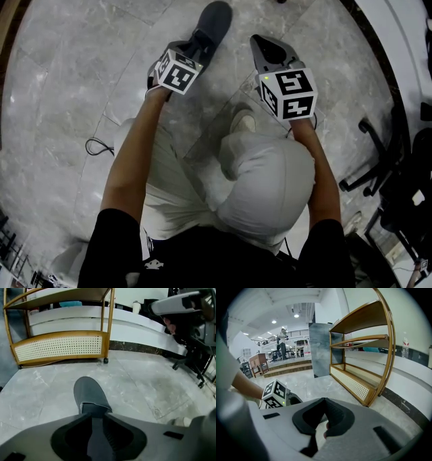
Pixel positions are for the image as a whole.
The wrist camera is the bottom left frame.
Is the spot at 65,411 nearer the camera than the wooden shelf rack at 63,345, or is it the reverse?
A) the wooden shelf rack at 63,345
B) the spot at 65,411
B
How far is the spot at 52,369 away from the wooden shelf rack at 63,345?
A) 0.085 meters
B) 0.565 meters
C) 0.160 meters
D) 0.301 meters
C
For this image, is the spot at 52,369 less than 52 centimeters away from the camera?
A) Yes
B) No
A
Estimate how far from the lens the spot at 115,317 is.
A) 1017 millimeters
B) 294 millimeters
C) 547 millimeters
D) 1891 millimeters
C
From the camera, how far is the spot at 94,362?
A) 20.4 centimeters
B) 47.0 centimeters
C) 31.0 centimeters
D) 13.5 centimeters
B
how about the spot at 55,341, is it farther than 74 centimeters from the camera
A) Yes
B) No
B
